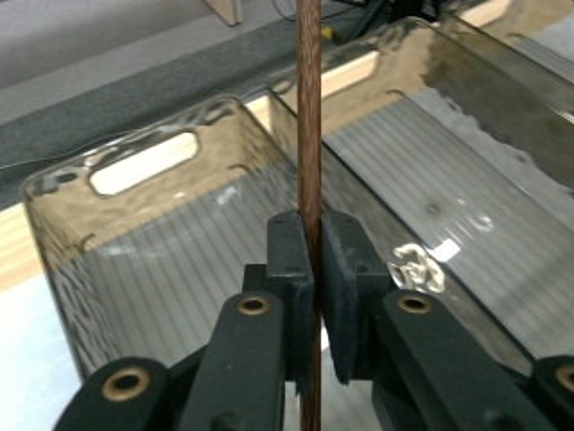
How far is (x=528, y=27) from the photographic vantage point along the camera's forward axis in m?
0.433

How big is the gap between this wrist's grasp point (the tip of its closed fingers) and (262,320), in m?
0.051

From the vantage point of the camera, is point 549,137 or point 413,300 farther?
point 549,137

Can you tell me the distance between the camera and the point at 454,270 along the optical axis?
282mm

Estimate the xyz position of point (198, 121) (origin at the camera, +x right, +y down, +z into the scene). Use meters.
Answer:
(-0.064, -0.068, 0.281)

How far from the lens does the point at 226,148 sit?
0.316 metres

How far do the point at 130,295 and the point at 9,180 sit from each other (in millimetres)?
1256

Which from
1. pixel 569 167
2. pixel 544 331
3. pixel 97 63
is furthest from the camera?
pixel 97 63

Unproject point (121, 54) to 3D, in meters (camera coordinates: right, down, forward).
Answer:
(-0.684, -0.662, 1.582)

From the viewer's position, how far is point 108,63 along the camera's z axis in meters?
1.553

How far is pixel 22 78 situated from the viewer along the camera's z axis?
1.518 metres

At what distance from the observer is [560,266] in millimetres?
283

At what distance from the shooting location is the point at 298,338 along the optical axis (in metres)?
0.076

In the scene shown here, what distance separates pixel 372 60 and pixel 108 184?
0.241m

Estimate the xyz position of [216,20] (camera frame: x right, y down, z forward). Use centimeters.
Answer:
(-31.3, -85.8, 170.5)

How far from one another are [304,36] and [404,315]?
0.066 m

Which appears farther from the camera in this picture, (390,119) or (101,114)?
(101,114)

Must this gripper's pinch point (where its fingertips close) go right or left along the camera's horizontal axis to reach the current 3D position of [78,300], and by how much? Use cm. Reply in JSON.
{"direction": "left", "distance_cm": 12.9}

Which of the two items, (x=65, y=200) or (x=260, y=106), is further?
(x=260, y=106)

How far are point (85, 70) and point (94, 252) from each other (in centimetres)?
153.0

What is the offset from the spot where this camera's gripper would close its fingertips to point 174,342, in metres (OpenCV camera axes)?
(-0.081, 0.076, 0.141)

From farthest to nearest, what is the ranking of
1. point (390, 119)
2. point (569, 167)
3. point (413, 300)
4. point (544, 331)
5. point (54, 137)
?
point (54, 137) → point (390, 119) → point (569, 167) → point (544, 331) → point (413, 300)

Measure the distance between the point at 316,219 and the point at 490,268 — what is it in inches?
9.23

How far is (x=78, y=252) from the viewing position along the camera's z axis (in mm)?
286

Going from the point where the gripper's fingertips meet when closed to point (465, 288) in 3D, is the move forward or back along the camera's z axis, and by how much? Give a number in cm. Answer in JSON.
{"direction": "forward", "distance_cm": 8.4}

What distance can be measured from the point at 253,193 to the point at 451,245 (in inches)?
6.21

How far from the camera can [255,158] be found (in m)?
0.304
